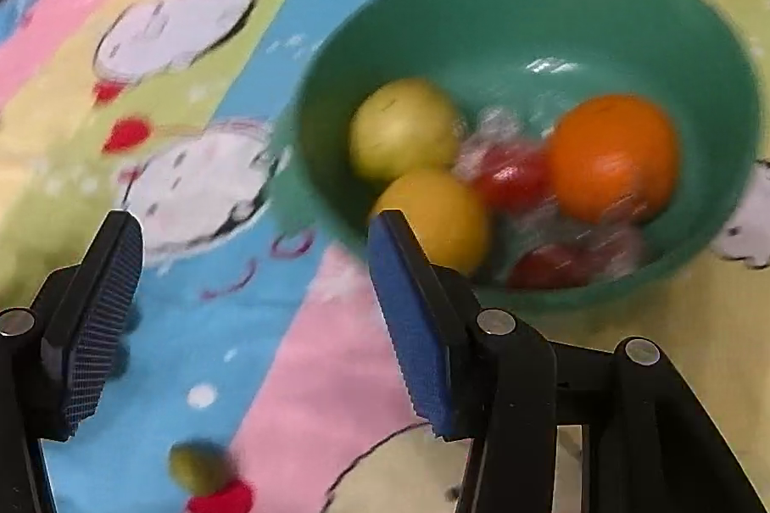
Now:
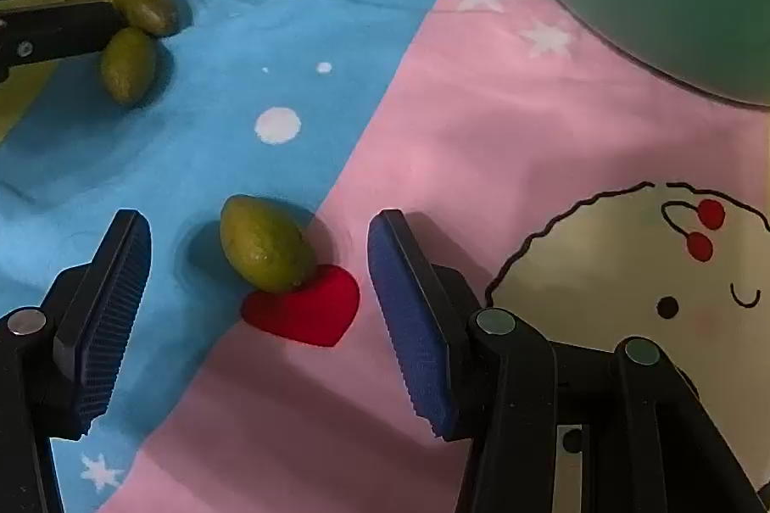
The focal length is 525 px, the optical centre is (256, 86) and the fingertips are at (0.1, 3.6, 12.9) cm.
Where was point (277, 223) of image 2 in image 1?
[199, 460]
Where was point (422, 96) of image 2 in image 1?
[293, 371]
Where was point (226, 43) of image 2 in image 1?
[166, 339]
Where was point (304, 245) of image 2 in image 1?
[216, 471]
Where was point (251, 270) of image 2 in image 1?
[187, 485]
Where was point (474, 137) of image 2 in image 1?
[325, 398]
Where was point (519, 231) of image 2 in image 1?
[351, 455]
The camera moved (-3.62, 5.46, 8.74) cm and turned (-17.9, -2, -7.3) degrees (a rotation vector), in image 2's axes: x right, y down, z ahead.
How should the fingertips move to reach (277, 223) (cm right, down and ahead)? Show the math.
Match in image 1: (199, 460)
Lens distortion: too large to triangulate
Estimated depth ≈ 12.1 cm
Right of the camera = (x - centre x) · depth / focal length = (277 - 256) · 12.1 / 525 = 0.5 cm
Down from the camera = (y - centre y) · depth / focal length = (223 - 86) · 12.1 / 525 = 3.2 cm
Offset = (right, down, depth) - fingertips = (0.5, 3.2, 12.1) - (0.1, 3.6, 12.9) = (0.4, -0.4, -0.8) cm
Between the fingers? yes
